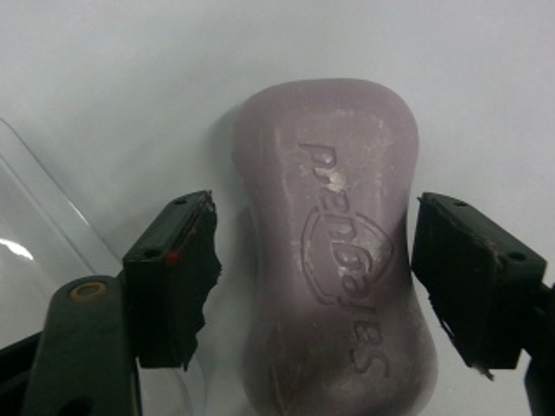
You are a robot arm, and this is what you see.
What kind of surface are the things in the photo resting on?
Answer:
A plain white surface
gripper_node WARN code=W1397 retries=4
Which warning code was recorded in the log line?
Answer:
W1397
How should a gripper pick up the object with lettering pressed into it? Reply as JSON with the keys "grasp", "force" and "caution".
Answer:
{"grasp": "close the jaws on both sides at the narrow middle", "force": "gentle but firm", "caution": "it may be slippery, and squeezing hard could dent it"}
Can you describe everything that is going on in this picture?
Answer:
A pinkish-purple bar of soap with a narrowed waist and embossed lettering lies between two dark, worn gripper jaws. Part of a clear plastic object shows at the left edge. The background is plain and pale.
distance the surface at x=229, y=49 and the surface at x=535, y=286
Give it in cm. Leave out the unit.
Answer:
10.9
